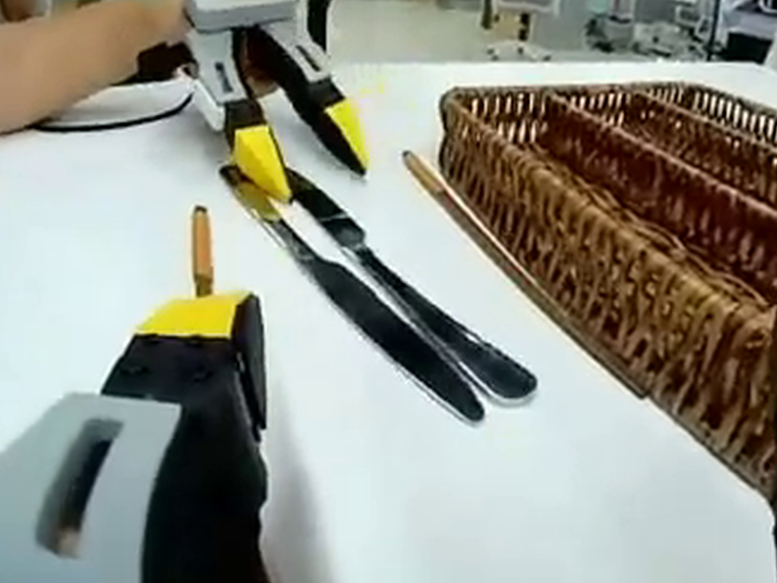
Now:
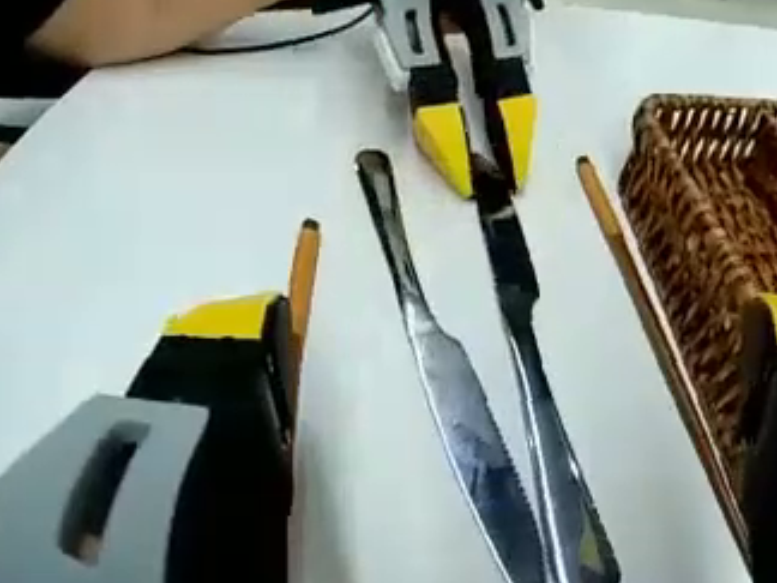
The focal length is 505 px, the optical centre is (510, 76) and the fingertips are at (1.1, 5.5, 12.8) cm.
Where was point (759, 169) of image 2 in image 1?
[552, 138]
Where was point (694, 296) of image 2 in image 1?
[513, 211]
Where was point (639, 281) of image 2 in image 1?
[465, 216]
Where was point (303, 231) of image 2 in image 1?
[195, 216]
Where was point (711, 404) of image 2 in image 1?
[548, 281]
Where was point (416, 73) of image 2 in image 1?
[229, 106]
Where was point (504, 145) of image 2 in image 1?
[340, 137]
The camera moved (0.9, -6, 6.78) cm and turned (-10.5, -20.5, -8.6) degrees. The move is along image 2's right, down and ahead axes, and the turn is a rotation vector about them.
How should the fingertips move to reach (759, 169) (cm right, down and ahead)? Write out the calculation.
Match in image 1: (552, 138)
Lens distortion: too large to triangulate
Depth by eye ≈ 26.6 cm
Right of the camera ≈ 14.5 cm
Down from the camera ≈ 5.4 cm
From the fingertips = (right, down, depth) - fingertips = (14.5, 5.4, 26.6) - (1.1, 5.5, 12.8) = (13.4, -0.1, 13.8) cm
If I closed now, would that point be between the fingertips? no
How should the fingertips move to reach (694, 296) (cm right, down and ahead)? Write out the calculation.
Match in image 1: (513, 211)
Lens distortion: too large to triangulate
Depth by eye ≈ 17.2 cm
Right of the camera ≈ 7.1 cm
Down from the camera ≈ 8.4 cm
From the fingertips = (right, down, depth) - fingertips = (7.1, 8.4, 17.2) - (1.1, 5.5, 12.8) = (6.0, 2.9, 4.4) cm
If I closed now, would that point be between the fingertips? no
